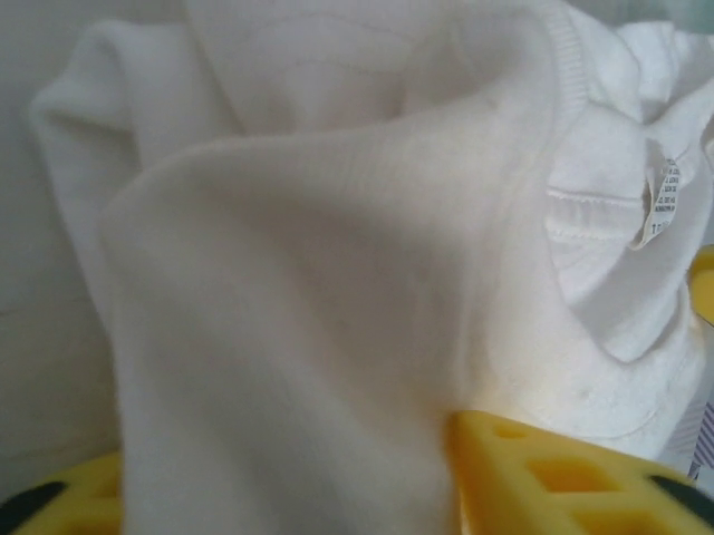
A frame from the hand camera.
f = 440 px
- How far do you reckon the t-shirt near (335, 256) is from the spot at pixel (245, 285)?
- ~1.6 cm
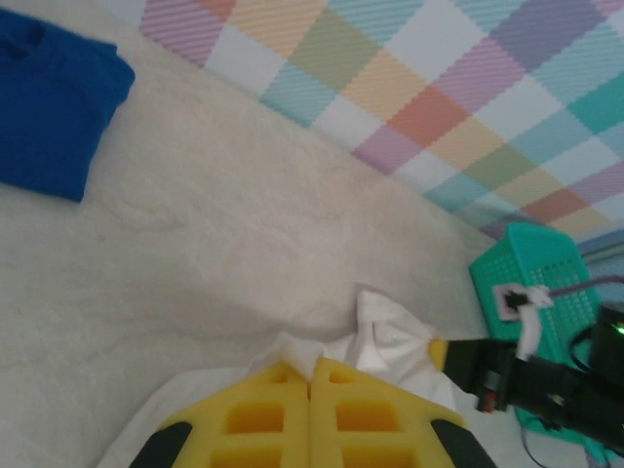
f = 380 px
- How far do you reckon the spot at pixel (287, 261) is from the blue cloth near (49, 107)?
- ~28.4 cm
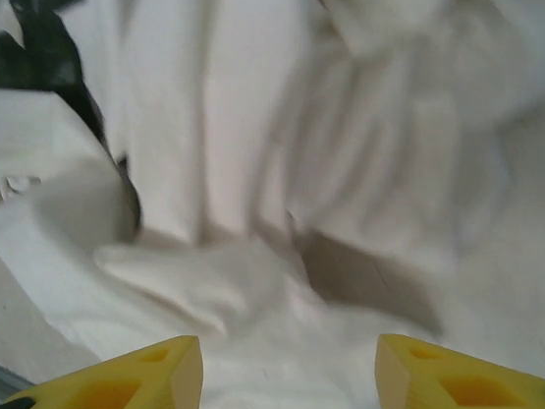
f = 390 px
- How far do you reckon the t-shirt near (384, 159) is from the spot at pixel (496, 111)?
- ~5.0 cm
